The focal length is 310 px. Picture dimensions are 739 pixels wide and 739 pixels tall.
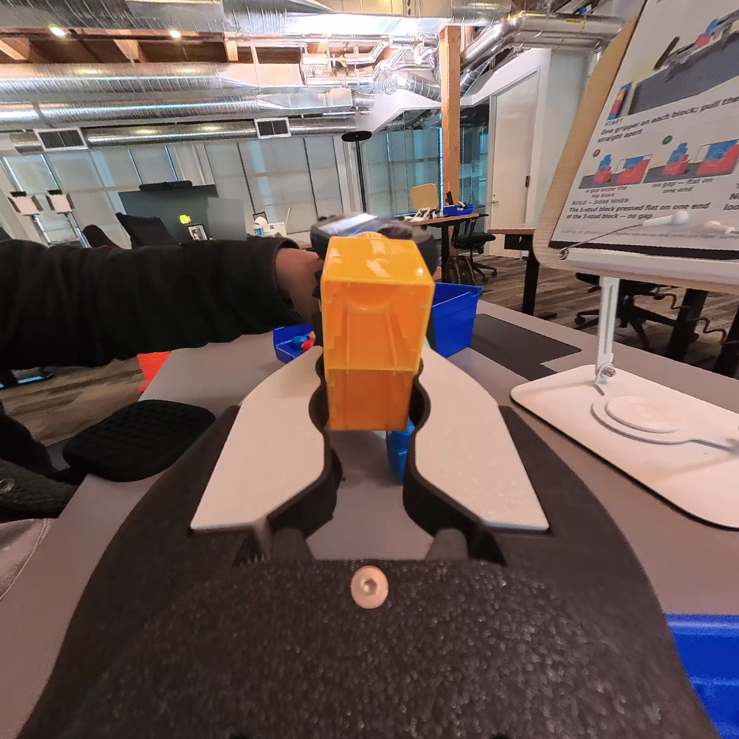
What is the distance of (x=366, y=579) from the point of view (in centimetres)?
5.2

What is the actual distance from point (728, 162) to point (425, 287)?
0.313 metres

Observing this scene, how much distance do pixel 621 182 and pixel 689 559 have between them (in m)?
0.317

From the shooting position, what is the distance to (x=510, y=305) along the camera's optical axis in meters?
3.059

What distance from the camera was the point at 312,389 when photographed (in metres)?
0.099

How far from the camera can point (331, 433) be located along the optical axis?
37.3cm

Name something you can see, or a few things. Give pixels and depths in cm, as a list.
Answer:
- blue bin (453, 320): 49.2 cm

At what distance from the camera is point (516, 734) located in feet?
0.120

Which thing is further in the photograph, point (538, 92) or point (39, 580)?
point (538, 92)

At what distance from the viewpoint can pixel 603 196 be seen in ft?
1.014

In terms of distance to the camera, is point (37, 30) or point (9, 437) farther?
point (37, 30)

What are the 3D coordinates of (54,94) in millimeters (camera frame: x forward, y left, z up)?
(3858, 3925, 3422)

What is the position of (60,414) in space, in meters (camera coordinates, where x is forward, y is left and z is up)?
(2.051, 2.044, -0.297)

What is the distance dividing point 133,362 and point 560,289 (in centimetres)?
429.7

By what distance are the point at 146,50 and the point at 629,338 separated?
613.8cm

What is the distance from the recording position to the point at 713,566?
20.1cm

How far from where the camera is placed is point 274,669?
4.1cm

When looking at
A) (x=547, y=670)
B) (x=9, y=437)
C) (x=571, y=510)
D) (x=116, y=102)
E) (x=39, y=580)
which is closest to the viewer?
(x=547, y=670)
